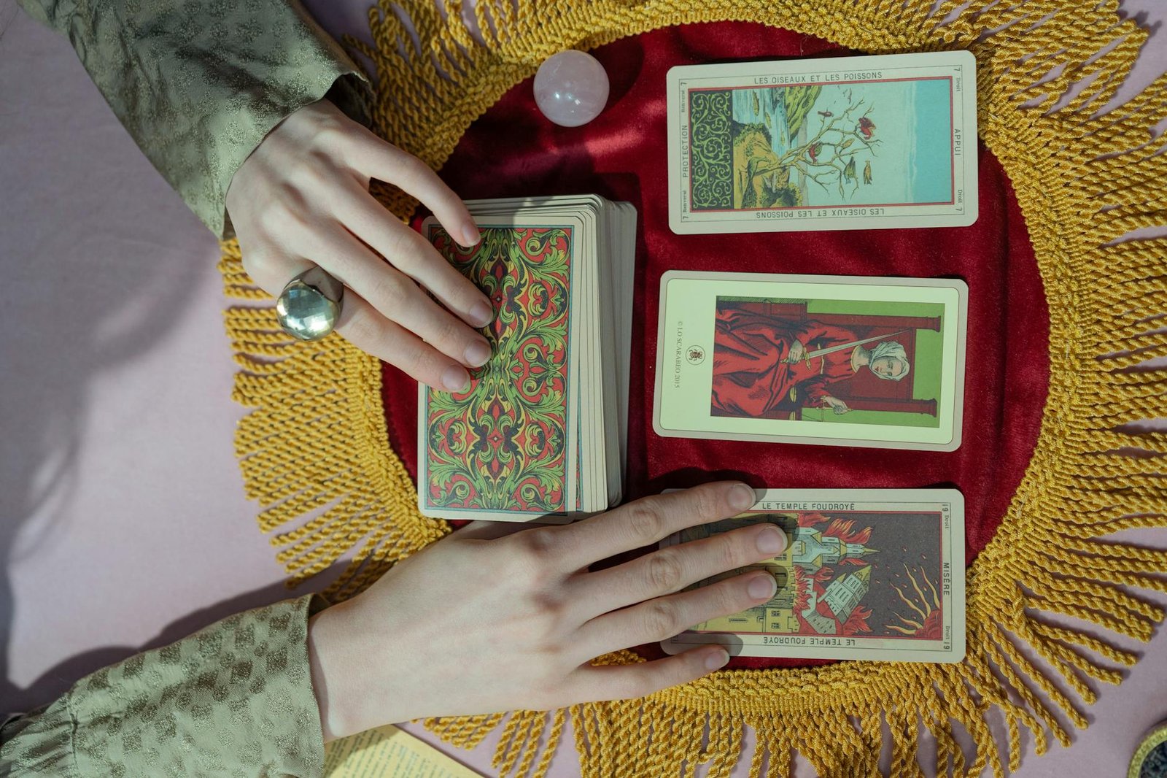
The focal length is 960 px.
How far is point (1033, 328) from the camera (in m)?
0.37
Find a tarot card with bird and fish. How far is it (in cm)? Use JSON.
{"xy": [824, 143], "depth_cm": 37.4}
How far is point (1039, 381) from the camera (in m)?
0.37
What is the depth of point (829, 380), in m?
0.37
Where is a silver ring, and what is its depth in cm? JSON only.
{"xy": [311, 305], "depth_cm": 33.4}
